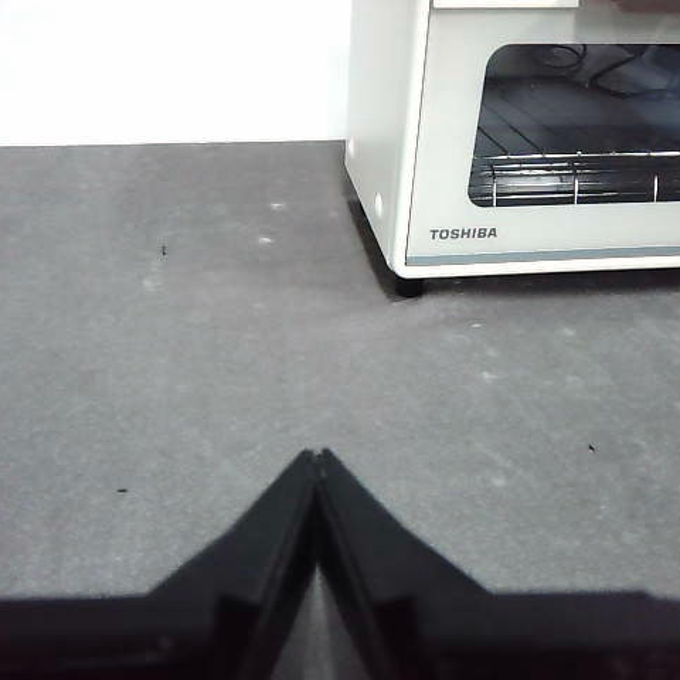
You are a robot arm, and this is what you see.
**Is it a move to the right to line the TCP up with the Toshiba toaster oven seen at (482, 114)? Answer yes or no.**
Yes

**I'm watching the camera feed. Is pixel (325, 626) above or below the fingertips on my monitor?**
Below.

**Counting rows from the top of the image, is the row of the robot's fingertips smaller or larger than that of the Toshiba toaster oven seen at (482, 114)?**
Larger.

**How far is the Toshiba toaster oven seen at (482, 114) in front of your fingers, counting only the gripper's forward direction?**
Approx. 26.9 centimeters.

